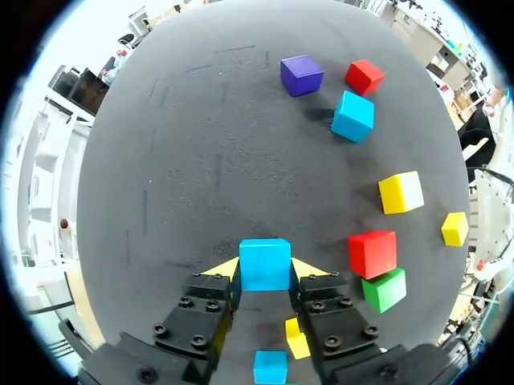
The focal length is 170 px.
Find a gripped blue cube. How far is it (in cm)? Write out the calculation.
Location: (265, 265)
Endpoints: (239, 265), (291, 265)
Span in pixels = 291 − 239 = 52 px
Physical span ≈ 3.1 cm
Depth = focal length × physical span / span in pixels = 170 × 3.1 / 52 = 10.1 cm
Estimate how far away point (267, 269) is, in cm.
9.5
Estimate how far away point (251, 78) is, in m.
0.156
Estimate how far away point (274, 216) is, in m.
0.137
